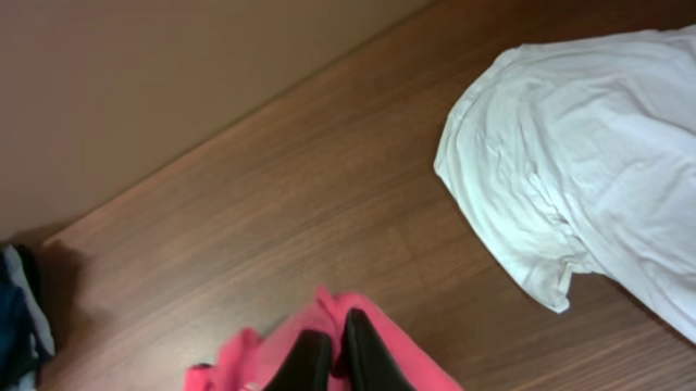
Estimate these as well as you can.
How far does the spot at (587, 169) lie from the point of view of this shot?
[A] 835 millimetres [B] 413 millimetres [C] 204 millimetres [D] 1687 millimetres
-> B
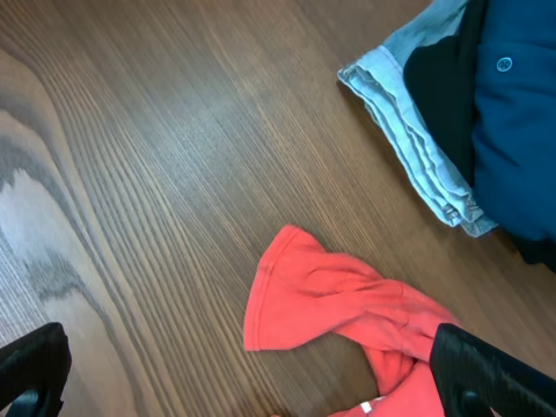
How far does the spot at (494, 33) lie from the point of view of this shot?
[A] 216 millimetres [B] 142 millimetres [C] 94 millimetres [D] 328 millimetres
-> D
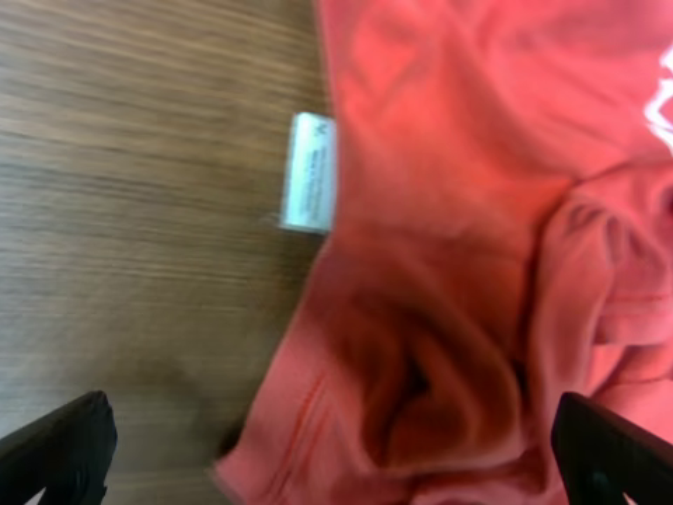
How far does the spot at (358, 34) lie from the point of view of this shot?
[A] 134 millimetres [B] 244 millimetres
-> A
